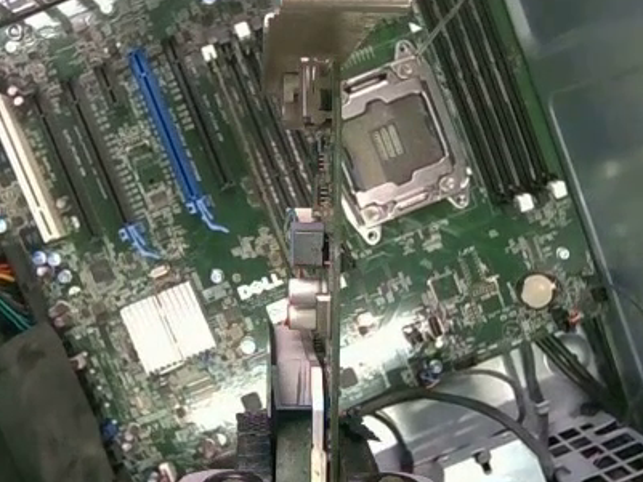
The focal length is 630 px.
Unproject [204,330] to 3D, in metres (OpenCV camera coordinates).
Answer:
(-0.068, 0.052, 0.362)

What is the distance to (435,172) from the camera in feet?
1.22

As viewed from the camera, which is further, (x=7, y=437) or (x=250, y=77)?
(x=250, y=77)

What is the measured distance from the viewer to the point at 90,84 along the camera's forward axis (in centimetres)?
34.9

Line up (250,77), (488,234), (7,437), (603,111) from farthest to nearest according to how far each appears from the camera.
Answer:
(488,234) > (250,77) > (603,111) > (7,437)

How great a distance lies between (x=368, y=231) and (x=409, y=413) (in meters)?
0.12

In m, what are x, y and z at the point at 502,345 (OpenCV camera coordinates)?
(0.108, 0.062, 0.387)

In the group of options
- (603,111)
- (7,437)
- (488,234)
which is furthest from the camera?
(488,234)

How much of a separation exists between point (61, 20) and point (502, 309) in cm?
30.6

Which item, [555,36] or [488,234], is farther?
[488,234]

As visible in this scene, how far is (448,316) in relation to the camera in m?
0.38

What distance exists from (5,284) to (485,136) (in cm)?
28.0

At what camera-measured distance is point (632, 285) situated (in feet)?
1.18

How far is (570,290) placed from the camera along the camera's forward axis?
1.272ft

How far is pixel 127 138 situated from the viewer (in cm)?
35.3

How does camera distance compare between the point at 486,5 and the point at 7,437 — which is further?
the point at 486,5

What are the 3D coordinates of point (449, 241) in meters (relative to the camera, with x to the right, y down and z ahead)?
(0.075, 0.000, 0.378)

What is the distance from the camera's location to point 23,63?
1.129ft

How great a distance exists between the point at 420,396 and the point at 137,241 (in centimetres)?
18.9

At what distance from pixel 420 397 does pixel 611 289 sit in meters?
0.13

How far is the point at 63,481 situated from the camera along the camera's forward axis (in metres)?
0.29

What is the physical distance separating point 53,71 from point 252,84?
113 millimetres

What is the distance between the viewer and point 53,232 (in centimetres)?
34.2
